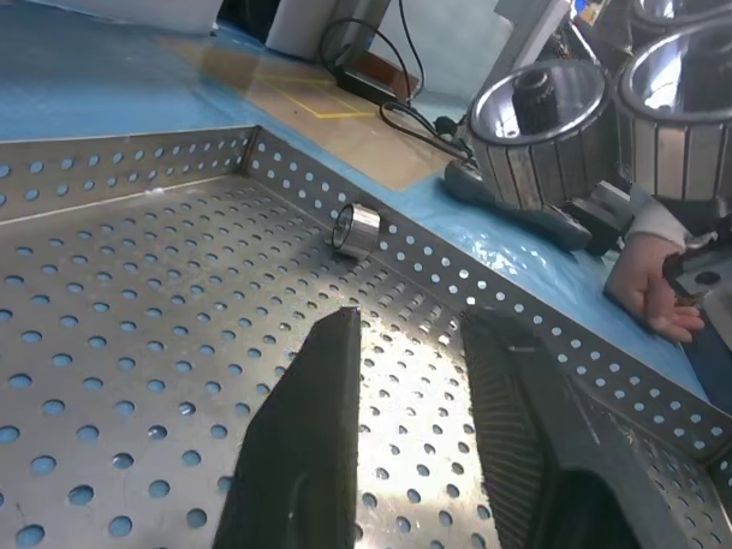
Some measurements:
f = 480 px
Input: If I drew a straight line from point (622, 393) to the loose roller at (357, 228), how long would it be in cm?
Output: 20.5cm.
Input: distance camera the loose roller at (357, 228)
[cm]
Output: 30.6cm.
Input: Which one is deeper in the image, point (345, 278) or point (275, 17)?
Output: Point (275, 17).
Input: Which of the two, point (291, 127) or point (622, 393), is further from the camera?
Output: Point (291, 127).
Input: Find the distance between point (228, 174) and the camera. [cm]
Output: 34.7cm.
